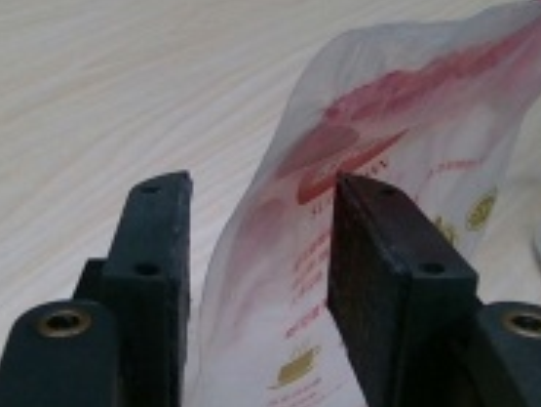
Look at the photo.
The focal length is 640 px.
Input: From this vantage point, how far off is point (7, 282)? (in mm)
Output: 274
Input: Would point (97, 367) be more than 94 millimetres from the camera in this shot? True or false?
Output: false
Input: How far back from point (51, 396) is point (226, 402) along the optical axis? (in mm)
Output: 86
